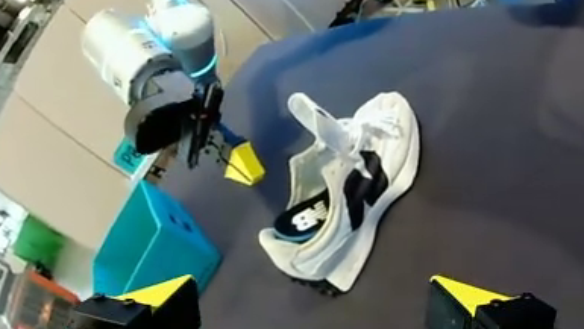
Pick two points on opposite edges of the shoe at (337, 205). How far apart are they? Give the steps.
True span ≈ 22.3 cm
Endpoints: (320, 286), (358, 110)
Span in pixels = √((358 - 320)² + (286 - 110)²) = 180 px
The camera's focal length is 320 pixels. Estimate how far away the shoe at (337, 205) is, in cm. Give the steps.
Distance = focal length · true span / span in pixels = 320 · 22.3 / 180 = 39.6 cm
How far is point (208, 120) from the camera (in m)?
0.353
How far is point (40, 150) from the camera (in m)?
1.844
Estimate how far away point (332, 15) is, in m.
2.678
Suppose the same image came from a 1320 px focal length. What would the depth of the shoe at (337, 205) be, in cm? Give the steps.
Distance = focal length · true span / span in pixels = 1320 · 22.3 / 180 = 163.5 cm
